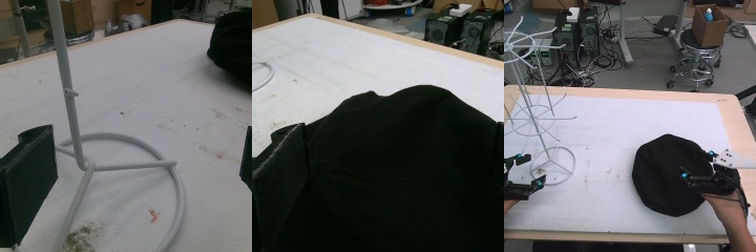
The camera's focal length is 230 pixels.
measured depth of point (460, 92):
341 mm
measured depth of point (422, 150):
187 mm
measured depth of the cloth at (405, 173):
176 mm
measured depth of point (397, 39):
511 mm
measured depth of point (260, 48):
498 mm
measured depth of point (410, 112):
199 mm
which farther point (447, 218) or point (442, 15):
point (442, 15)
